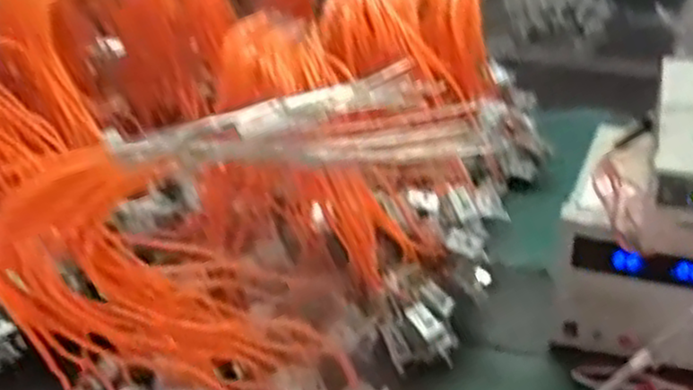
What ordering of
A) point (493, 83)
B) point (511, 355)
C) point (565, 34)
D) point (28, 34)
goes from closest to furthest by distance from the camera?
point (511, 355)
point (28, 34)
point (493, 83)
point (565, 34)

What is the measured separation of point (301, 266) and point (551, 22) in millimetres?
1243

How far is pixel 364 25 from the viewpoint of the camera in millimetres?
831

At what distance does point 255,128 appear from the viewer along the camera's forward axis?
63.8 centimetres

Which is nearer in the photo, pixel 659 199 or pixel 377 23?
pixel 659 199

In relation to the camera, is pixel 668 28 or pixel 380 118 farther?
pixel 668 28

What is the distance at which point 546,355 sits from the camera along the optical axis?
0.78 metres

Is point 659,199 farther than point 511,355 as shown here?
No

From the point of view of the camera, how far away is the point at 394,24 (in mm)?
821

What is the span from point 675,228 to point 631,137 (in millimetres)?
241

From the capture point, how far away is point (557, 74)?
163.1cm

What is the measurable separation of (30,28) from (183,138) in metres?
0.43

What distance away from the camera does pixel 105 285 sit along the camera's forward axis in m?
0.58

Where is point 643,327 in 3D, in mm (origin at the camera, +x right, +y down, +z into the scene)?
(319, 142, 726)

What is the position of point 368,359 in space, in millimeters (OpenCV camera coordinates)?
(22, 165, 719)

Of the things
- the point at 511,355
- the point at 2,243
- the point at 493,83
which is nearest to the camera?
the point at 2,243

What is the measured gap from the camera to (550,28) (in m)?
1.80

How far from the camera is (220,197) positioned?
0.82 meters

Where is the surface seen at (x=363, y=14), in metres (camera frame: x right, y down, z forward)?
(0.023, -0.200, 0.833)

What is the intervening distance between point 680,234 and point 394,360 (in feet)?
1.06

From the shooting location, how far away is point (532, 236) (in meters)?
1.04

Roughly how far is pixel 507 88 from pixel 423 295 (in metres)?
0.48

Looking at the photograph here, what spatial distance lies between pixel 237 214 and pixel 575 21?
1.31 meters
